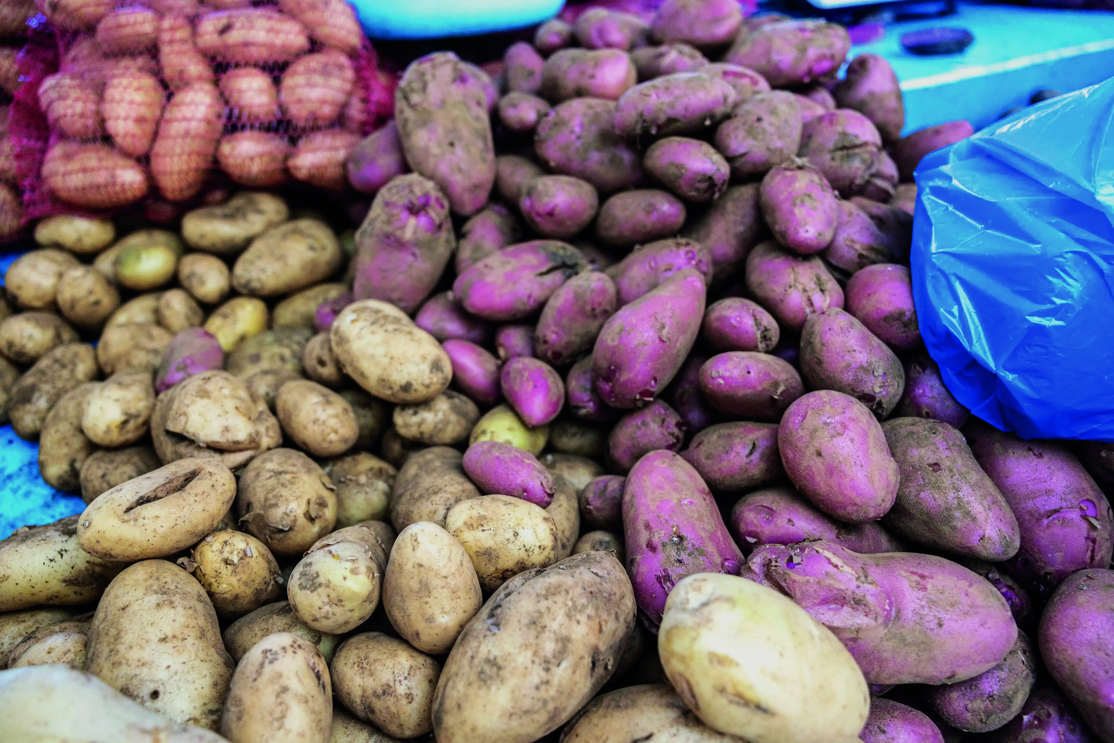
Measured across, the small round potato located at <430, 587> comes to 0.051 m.
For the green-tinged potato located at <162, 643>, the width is 0.067 m.
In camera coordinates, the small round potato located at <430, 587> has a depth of 0.388 m.
